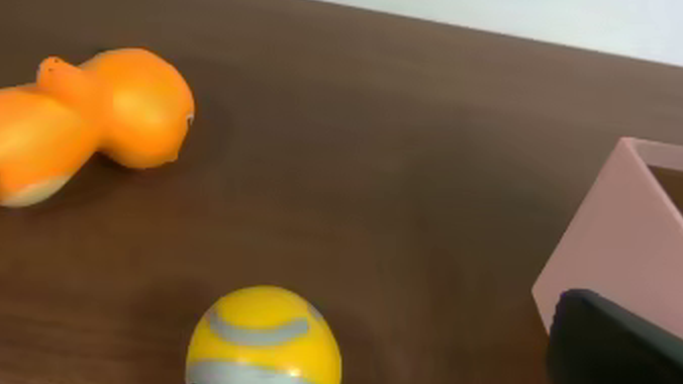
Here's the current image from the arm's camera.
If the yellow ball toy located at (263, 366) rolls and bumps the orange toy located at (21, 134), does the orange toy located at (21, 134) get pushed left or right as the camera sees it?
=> left
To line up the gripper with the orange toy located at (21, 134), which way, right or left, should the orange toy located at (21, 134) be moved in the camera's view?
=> right
